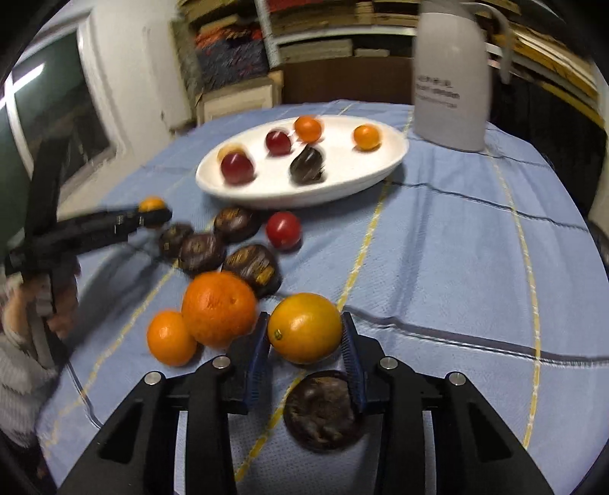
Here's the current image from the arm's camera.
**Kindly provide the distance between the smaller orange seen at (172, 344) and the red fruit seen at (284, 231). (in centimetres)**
~11.2 cm

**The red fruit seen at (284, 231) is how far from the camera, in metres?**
~0.174 m

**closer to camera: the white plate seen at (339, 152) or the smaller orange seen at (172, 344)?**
the smaller orange

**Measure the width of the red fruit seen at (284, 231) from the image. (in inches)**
~1.1 in

